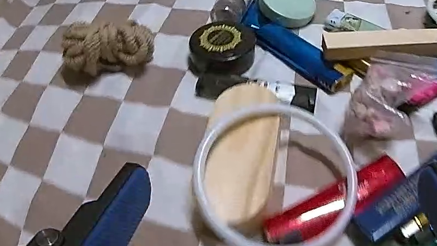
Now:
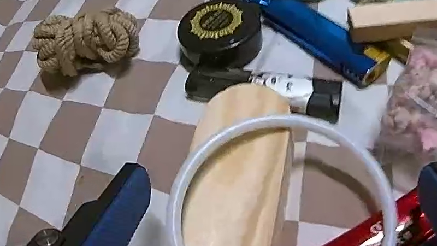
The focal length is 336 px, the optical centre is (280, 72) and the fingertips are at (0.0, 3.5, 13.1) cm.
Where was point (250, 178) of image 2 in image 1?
[253, 147]
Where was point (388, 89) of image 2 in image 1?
[351, 94]
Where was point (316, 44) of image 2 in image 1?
[296, 60]
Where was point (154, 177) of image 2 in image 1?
[171, 153]
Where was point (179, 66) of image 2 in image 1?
[188, 72]
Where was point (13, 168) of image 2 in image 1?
[34, 148]
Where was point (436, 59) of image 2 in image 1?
[387, 73]
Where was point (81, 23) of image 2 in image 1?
[106, 30]
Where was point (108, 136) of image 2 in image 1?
[128, 123]
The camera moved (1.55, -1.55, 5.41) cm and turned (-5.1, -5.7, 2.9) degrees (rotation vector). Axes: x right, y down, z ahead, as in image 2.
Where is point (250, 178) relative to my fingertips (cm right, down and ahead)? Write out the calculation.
Match in image 1: (253, 147)
Lens distortion: small
Corrected for the turn = (253, 147) rotated by (5.1, 5.7, -2.9) degrees = (290, 116)
Disparity in y = 116 - 178 = -62 px
Pixels from centre = 116 - 72 = 44 px
Depth = (focal length · move down - pixels from centre · move ahead) / disparity = (336 · (-1.55) - 44 · 5.41) / (-62) = (-520.8 - 238.04) / (-62) = -758.84 / (-62) = 12.2 cm
Right of the camera ≈ -1.1 cm
Down from the camera ≈ 4.0 cm
From the fingertips = (right, down, depth) - fingertips = (-1.1, 4.0, 12.2) - (0.0, 3.5, 13.1) = (-1.1, 0.5, -0.9) cm
Between the fingers? yes
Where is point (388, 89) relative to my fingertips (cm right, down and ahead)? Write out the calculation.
Match in image 1: (351, 94)
Lens distortion: small
Corrected for the turn = (351, 94) rotated by (5.1, 5.7, -2.9) degrees = (387, 60)
Disparity in y = 60 - 89 = -29 px
Pixels from centre = 60 - 72 = -12 px
Depth = (focal length · move down - pixels from centre · move ahead) / disparity = (336 · (-1.55) - (-12) · 5.41) / (-29) = (-520.8 - (-64.92)) / (-29) = -455.88 / (-29) = 15.7 cm
Right of the camera ≈ 5.2 cm
Down from the camera ≈ 0.8 cm
From the fingertips = (right, down, depth) - fingertips = (5.2, 0.8, 15.7) - (0.0, 3.5, 13.1) = (5.2, -2.7, 2.6) cm
Between the fingers? no
